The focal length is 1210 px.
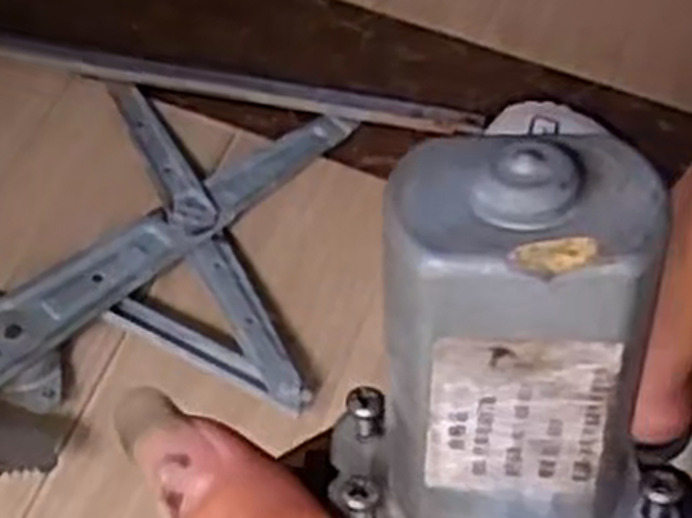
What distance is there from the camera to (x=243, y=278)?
32.60 inches

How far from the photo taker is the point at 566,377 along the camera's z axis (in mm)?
173

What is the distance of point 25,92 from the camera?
909mm

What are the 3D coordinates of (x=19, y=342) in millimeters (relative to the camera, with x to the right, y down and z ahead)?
(-214, 55, 775)

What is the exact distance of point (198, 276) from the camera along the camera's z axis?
2.713 ft

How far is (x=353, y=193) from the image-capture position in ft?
2.95

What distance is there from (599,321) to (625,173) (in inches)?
0.83

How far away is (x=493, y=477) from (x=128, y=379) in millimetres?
626

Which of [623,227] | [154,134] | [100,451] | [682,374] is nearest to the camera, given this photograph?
[623,227]

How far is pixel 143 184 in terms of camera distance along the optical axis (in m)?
0.87

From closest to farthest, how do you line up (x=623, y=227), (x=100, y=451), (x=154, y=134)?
(x=623, y=227) → (x=100, y=451) → (x=154, y=134)

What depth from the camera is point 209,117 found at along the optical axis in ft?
2.99

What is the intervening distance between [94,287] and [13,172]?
13.7cm

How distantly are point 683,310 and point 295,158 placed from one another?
0.33 metres

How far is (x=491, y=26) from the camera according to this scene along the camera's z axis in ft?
3.16

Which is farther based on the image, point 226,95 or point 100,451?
point 226,95

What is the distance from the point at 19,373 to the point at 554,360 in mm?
648

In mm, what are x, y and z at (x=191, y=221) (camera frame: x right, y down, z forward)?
(-109, -27, 850)

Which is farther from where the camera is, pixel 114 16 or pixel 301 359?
pixel 114 16

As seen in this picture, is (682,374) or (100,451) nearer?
(682,374)

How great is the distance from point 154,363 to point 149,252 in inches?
3.35

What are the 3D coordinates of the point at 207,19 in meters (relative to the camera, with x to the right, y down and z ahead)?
(-0.108, -0.187, 0.943)

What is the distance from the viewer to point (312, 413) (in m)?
0.80
